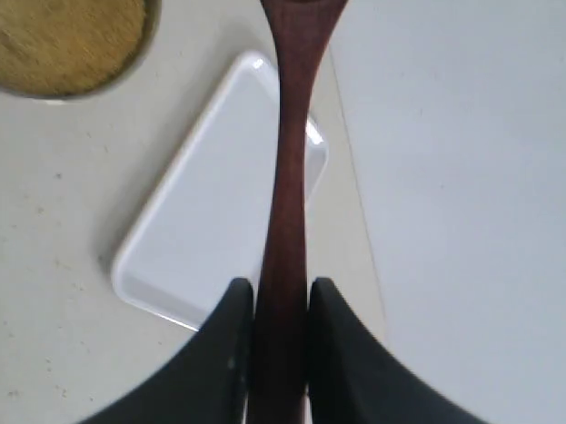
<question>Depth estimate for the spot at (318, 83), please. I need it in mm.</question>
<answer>534 mm.</answer>
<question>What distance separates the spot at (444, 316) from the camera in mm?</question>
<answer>700 mm.</answer>
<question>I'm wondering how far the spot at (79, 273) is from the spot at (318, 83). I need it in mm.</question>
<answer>339 mm.</answer>
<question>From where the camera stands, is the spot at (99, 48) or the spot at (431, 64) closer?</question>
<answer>The spot at (99, 48).</answer>
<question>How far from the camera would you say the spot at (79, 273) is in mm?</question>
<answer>346 mm.</answer>
